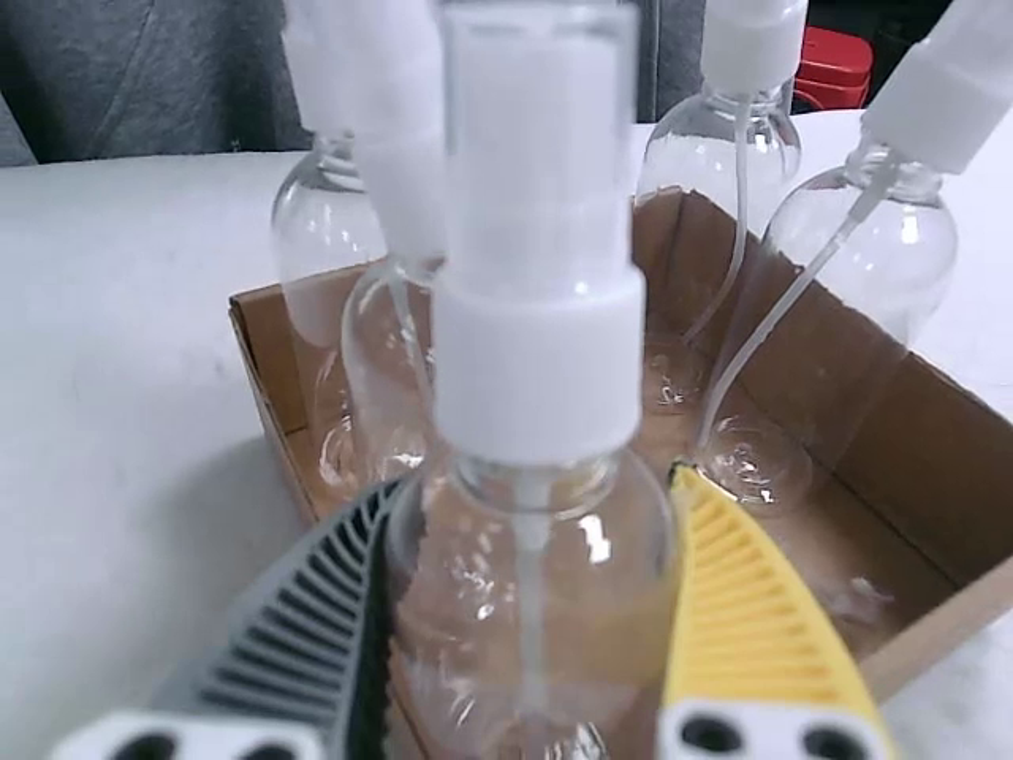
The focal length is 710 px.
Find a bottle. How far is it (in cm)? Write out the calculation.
Position in the image: (852, 268)
Opposite edges: (789, 198), (942, 296)
Apparent size = sqrt((942 - 789)**2 + (296 - 198)**2) = 182 px
Real size ~ 4.4 cm
Depth = focal length * real size / apparent size = 710 * 4.4 / 182 = 17.2 cm
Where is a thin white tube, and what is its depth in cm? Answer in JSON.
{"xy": [884, 178], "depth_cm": 16.1}
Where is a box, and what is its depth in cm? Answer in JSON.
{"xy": [912, 515], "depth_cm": 21.1}
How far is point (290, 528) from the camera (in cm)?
22.2
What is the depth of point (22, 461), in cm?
23.5
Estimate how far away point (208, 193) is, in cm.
39.5
